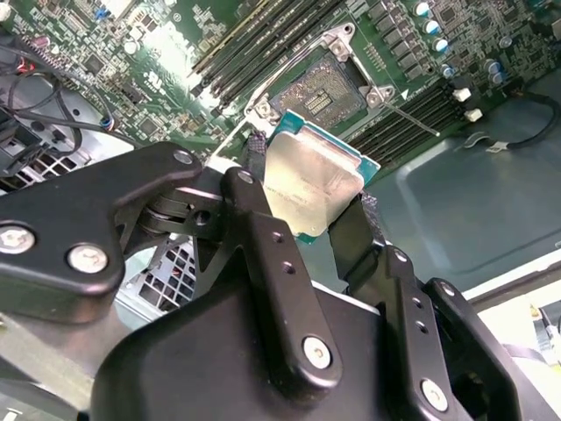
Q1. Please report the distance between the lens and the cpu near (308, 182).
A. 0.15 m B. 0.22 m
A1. A

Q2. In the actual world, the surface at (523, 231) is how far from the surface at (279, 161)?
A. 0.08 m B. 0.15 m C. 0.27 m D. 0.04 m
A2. B

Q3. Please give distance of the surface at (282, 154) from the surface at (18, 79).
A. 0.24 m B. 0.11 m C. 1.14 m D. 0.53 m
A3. A

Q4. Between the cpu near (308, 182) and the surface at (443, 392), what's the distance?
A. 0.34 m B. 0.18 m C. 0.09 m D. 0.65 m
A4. C

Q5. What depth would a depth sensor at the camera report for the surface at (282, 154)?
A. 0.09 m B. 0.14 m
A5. B

